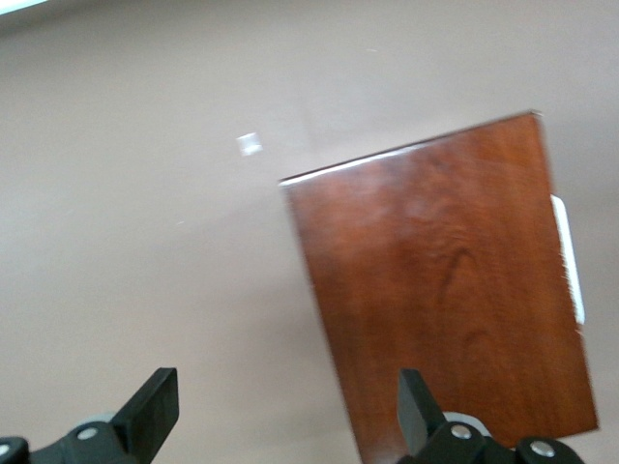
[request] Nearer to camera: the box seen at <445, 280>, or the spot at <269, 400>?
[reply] It's the box seen at <445, 280>.
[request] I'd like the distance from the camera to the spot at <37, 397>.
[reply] 64.1 cm.
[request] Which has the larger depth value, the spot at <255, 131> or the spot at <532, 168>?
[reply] The spot at <255, 131>.
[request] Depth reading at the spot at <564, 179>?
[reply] 56.1 cm.
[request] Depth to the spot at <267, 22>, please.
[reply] I'd estimate 54.9 cm.
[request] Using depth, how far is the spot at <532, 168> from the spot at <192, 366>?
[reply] Around 56.3 cm.
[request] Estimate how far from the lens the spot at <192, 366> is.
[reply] Estimated at 62.0 cm.
